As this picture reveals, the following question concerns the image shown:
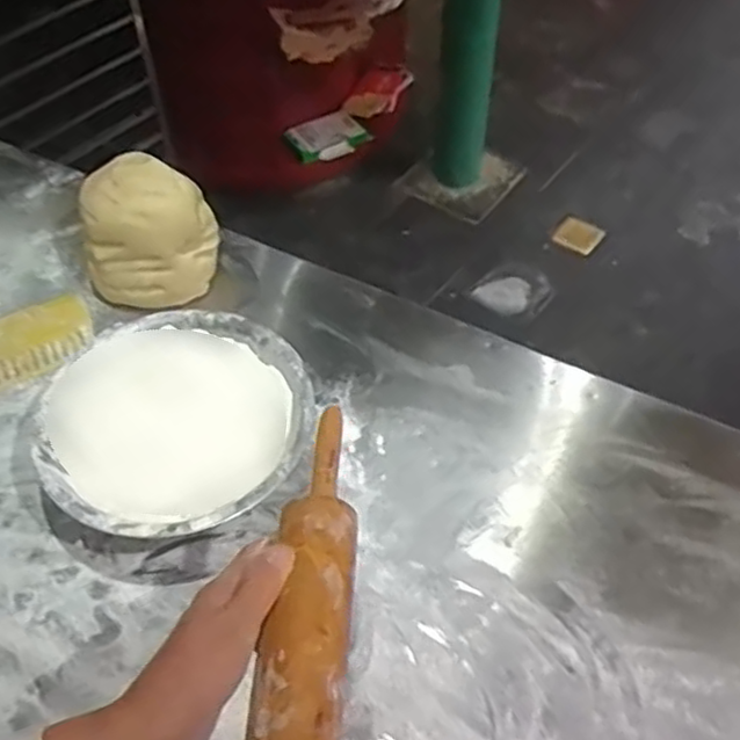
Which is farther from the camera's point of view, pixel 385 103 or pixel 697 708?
pixel 385 103

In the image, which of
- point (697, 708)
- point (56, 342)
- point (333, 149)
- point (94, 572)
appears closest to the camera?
point (697, 708)

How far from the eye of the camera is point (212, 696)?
44.6cm

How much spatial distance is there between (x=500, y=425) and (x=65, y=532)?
47.9 cm

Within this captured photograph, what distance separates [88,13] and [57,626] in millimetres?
1534

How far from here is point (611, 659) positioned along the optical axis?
73.7 centimetres

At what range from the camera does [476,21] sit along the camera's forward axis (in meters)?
2.092

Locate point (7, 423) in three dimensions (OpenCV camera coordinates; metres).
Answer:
(-0.419, 0.062, 0.923)

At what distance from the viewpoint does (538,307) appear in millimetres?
2104

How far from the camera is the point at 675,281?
211.4 cm

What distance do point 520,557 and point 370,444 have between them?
205 mm

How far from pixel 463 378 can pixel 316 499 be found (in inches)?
18.10

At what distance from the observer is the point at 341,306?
104.2 centimetres

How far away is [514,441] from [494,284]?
129.5cm

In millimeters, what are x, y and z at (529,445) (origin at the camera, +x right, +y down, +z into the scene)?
(176, 84, 880)

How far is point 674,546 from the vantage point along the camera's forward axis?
81.0 centimetres

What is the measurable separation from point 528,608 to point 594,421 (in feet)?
0.770

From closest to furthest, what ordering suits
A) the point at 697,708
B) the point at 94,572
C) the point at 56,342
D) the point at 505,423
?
the point at 697,708
the point at 94,572
the point at 505,423
the point at 56,342

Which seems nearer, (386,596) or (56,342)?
(386,596)

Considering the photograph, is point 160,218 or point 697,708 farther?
point 160,218

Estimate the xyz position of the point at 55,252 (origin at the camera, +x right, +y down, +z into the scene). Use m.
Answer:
(-0.436, -0.163, 1.108)

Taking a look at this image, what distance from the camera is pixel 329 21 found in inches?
86.11

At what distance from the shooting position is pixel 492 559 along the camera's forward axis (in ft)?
2.631
